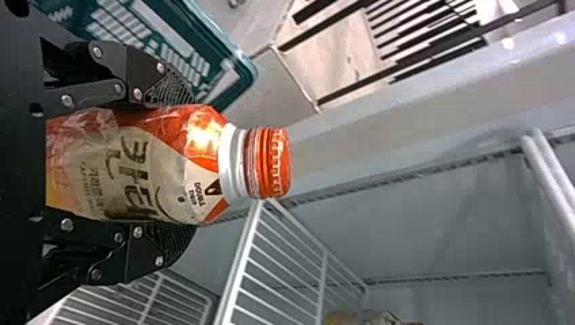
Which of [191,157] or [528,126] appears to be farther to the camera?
[528,126]

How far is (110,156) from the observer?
0.148 meters

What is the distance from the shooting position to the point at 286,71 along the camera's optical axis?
1.081m

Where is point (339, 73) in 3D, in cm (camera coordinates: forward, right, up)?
(158.3, 25.6, 47.1)

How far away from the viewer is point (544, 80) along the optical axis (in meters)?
0.223

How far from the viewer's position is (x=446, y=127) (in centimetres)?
27.1

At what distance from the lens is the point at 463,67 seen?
0.798 feet

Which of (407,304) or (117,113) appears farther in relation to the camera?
(407,304)

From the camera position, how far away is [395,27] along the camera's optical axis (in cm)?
314.6

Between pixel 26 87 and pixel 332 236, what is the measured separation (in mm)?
424

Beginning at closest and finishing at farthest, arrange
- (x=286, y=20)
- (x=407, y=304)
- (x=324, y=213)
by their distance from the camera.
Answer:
(x=324, y=213) → (x=407, y=304) → (x=286, y=20)

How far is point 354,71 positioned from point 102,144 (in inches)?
73.53

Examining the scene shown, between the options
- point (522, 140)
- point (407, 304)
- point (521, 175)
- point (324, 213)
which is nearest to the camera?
point (522, 140)

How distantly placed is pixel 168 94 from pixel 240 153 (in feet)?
0.171

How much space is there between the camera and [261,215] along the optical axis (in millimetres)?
385

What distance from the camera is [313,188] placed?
0.376 m

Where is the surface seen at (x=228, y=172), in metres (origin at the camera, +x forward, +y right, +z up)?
(0.153, -0.033, -0.006)

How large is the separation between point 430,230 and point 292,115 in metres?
0.883

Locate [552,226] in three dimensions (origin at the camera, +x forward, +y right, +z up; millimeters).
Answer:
(299, 267, -67)

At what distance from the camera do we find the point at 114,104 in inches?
5.29

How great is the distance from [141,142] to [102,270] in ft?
0.199
